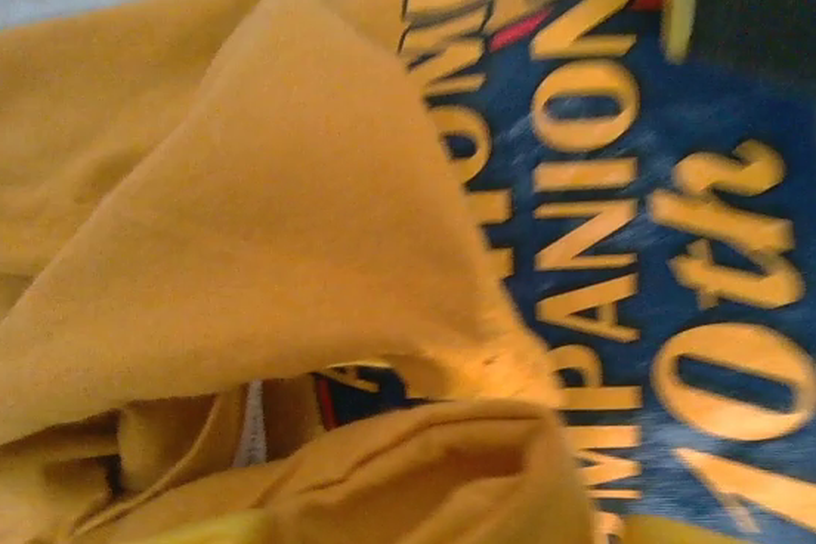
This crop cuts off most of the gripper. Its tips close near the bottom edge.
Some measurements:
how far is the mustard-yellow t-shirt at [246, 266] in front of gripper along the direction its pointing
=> approximately 1.6 inches
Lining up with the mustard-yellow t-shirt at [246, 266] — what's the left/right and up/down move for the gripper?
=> left: 1.6 inches, up: 1.3 inches
